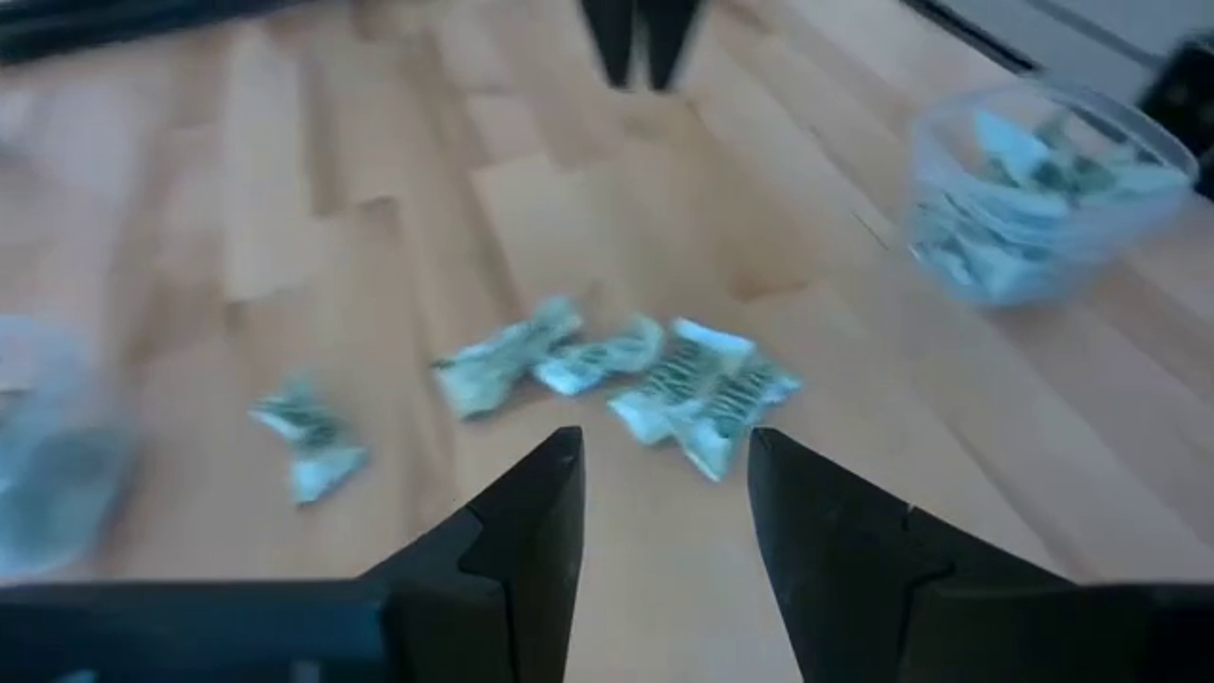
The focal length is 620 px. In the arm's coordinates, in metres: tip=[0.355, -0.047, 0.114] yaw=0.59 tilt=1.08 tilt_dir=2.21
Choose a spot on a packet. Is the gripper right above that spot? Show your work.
Packet: pixel (575, 369)
Going straight down, the gripper lands at: (677, 639)
Gap right in the image ≈ -0.033 m
Gap up in the image ≈ 0.096 m
Image right, in the arm's axes = (cos(yaw), sin(yaw)) = (cos(0.59), sin(0.59)) = (0.831, 0.556)
Image up, in the arm's axes = (-sin(yaw), cos(yaw)) = (-0.556, 0.831)
Move = gap right × image right + gap up × image up = -0.033 × (0.831, 0.556) + 0.096 × (-0.556, 0.831) = (-0.081, 0.061) m
New position = tip + move = (0.355, -0.047) + (-0.081, 0.061) = (0.274, 0.014) m
Distance to move = √((-0.081)² + 0.061²) = 0.101 m
Lined up (within 0.02 m)? 0.101 ≥ 0.02, so no
